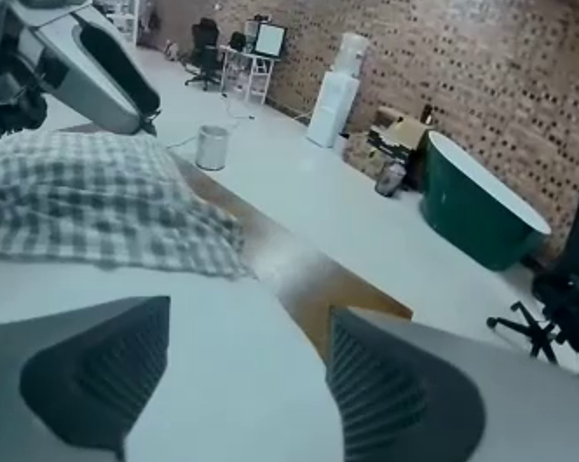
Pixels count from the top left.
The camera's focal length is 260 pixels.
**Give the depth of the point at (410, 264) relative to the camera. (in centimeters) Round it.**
186 cm, roughly.

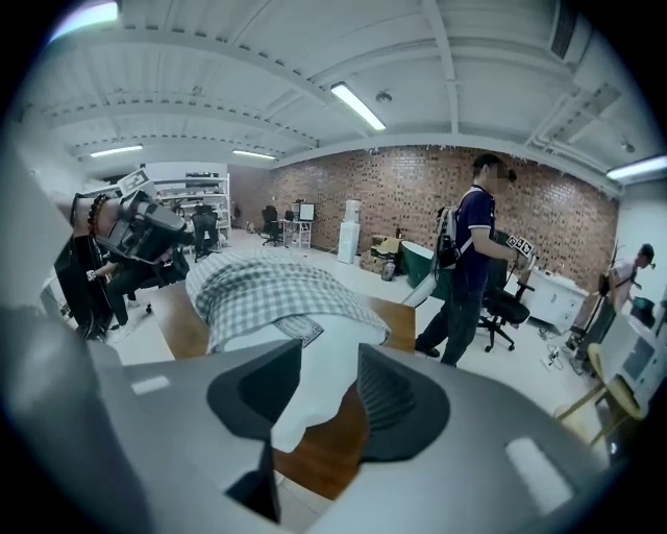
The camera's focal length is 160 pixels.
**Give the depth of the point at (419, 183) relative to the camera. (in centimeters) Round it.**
257 cm, roughly.

